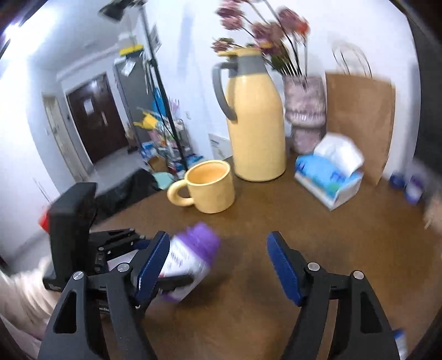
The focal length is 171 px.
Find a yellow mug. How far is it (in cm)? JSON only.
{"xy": [210, 187], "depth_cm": 31.3}
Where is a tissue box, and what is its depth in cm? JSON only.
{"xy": [328, 177], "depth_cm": 28.2}
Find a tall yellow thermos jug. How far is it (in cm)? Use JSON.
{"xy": [256, 122], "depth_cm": 32.4}
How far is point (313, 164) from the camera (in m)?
0.32
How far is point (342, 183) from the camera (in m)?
0.26
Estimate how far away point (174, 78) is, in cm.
132.9
